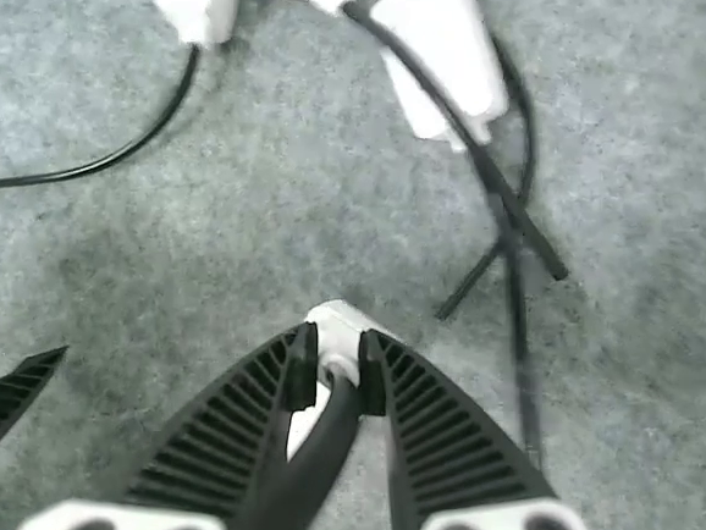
Please tell me the depth of the spot at pixel (297,270) as seen from the camera. Tell me briefly.
Maybe 20.1 cm.
Looking at this photo, what's the depth of the spot at pixel (428,4)? Tell me briefly.
I'd say 17.9 cm.
Depth of the spot at pixel (604,150) from the viewer? Tell me briefly.
I'd say 18.7 cm.
